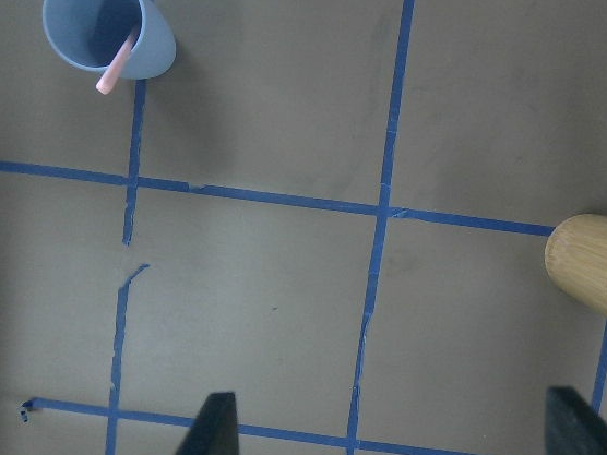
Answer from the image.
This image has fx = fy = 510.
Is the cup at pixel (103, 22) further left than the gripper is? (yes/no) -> yes
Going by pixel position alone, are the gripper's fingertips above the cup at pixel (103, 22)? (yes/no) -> No.
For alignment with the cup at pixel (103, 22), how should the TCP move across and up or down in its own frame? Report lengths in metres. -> 0.230 metres left / 0.196 metres up.
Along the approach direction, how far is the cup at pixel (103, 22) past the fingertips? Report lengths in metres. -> 0.307 metres forward.
